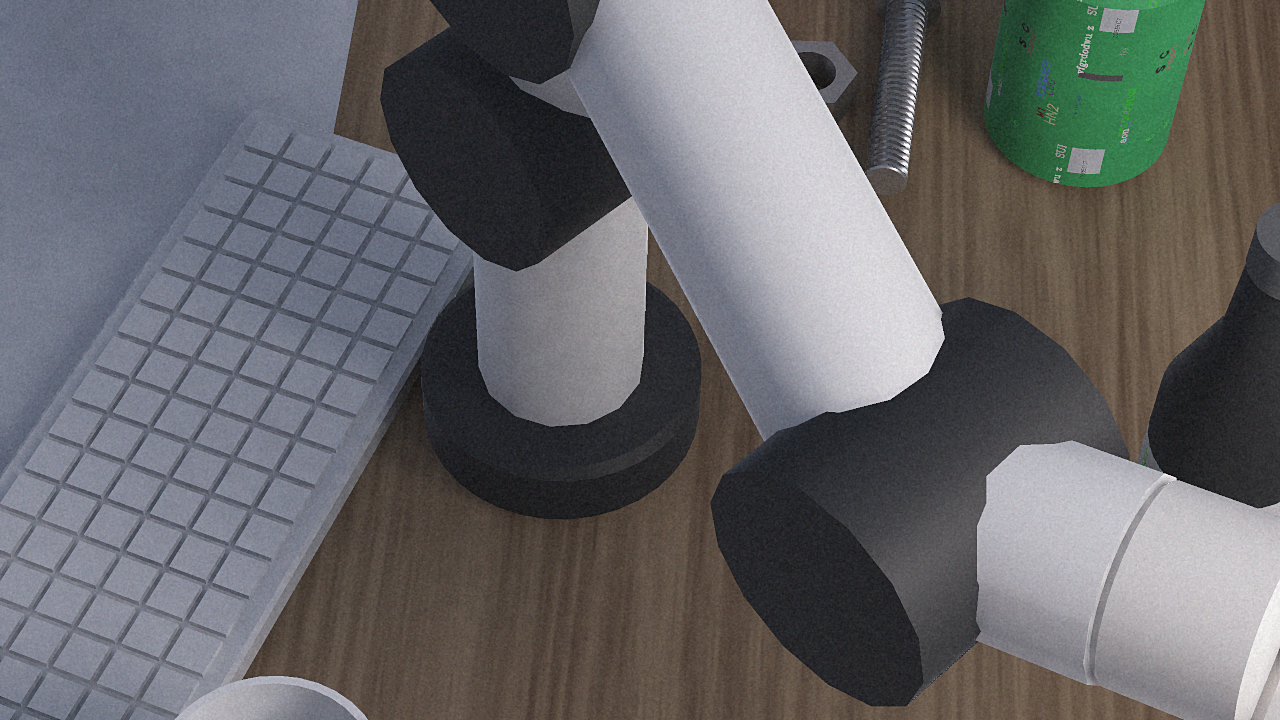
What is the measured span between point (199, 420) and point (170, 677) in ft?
0.396

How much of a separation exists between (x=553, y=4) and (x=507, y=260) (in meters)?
0.149

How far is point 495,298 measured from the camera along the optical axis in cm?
98.7

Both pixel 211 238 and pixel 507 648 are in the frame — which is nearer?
pixel 507 648

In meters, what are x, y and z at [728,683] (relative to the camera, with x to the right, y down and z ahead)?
(0.034, 0.126, 1.004)

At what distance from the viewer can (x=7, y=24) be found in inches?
47.74

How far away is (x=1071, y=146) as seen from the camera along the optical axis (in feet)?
3.729

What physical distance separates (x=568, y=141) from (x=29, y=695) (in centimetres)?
30.4

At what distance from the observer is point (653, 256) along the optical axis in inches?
44.66

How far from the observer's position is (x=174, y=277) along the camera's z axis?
1.100 meters

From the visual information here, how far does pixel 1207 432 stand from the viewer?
0.900m

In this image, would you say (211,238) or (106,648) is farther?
(211,238)

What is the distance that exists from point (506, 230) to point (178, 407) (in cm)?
21.3

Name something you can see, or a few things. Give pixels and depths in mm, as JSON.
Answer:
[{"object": "bolt", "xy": [897, 91], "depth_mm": 1165}]

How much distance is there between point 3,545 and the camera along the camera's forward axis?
1016 millimetres

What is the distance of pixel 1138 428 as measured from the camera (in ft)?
3.553

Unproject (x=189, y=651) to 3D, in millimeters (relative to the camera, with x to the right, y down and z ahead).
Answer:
(-172, 112, 988)

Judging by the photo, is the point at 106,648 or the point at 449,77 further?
the point at 106,648
